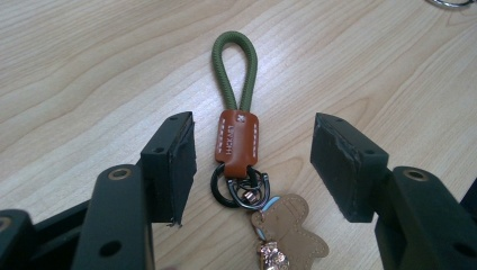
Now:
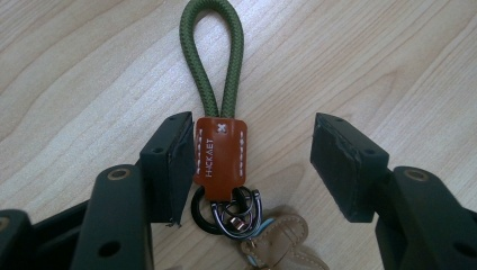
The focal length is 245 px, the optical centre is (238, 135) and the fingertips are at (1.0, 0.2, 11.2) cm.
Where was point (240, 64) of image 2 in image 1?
[254, 78]
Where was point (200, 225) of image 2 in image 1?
[218, 199]
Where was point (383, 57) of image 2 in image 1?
[358, 87]
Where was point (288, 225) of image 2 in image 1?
[292, 203]
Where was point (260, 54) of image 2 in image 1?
[268, 75]
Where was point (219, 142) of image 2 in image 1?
[239, 128]
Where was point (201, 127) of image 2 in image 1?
[225, 117]
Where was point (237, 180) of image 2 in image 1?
[251, 160]
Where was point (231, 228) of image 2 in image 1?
[244, 202]
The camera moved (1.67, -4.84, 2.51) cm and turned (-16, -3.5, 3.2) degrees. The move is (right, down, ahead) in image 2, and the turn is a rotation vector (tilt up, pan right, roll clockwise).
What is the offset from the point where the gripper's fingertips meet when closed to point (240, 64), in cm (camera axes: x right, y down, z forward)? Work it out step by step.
Same point in image 1: (254, 78)
Lens distortion: small
Corrected for the turn = (254, 78) rotated by (16, 3.5, -3.2) degrees = (266, -3)
Disparity in y = -3 − 64 = -67 px
Pixels from centre = -3 − 135 = -138 px
Depth = (focal length × move down − pixels from centre × move ahead) / disparity = (245 × (-4.84) − (-138) × 2.51) / (-67) = (-1185.8 − (-346.38)) / (-67) = -839.42 / (-67) = 12.5 cm
Right of the camera = (x − centre x) × depth / focal length = (240 − 238) × 12.5 / 245 = 0.1 cm
Down from the camera = (y − centre y) × depth / focal length = (64 − 135) × 12.5 / 245 = -3.6 cm
Offset = (right, down, depth) − fingertips = (0.1, -3.6, 12.5) − (1.0, 0.2, 11.2) = (-0.9, -3.8, 1.3) cm
If I closed now, would that point be between the fingertips? no
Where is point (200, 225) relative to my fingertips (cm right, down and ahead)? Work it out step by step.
Same point in image 1: (218, 199)
Lens distortion: small
Corrected for the turn = (218, 199) rotated by (16, 3.5, -3.2) degrees = (235, 130)
Disparity in y = 130 − 225 = -95 px
Pixels from centre = 130 − 135 = -5 px
Depth = (focal length × move down − pixels from centre × move ahead) / disparity = (245 × (-4.84) − (-5) × 2.51) / (-95) = (-1185.8 − (-12.55)) / (-95) = -1173.25 / (-95) = 12.3 cm
Right of the camera = (x − centre x) × depth / focal length = (200 − 238) × 12.3 / 245 = -1.9 cm
Down from the camera = (y − centre y) × depth / focal length = (225 − 135) × 12.3 / 245 = 4.5 cm
Offset = (right, down, depth) − fingertips = (-1.9, 4.5, 12.3) − (1.0, 0.2, 11.2) = (-2.9, 4.3, 1.1) cm
If I closed now, would that point be between the fingertips? no
